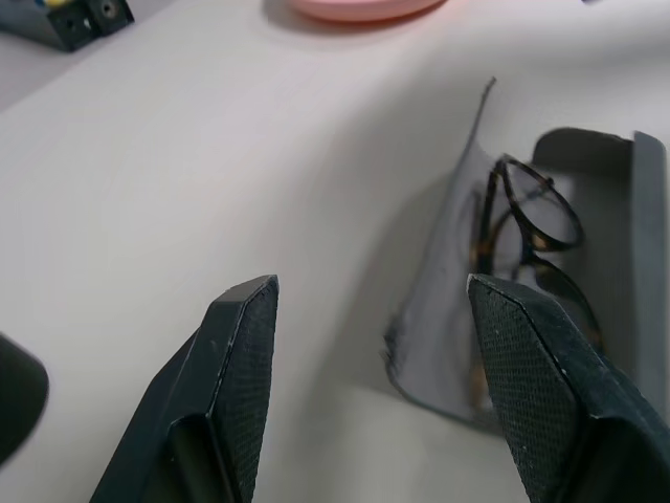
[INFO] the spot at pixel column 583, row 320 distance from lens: 16 cm
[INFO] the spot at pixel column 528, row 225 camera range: 19 cm
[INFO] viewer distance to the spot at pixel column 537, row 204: 20 cm
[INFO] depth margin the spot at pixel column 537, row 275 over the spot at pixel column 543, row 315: 10 cm
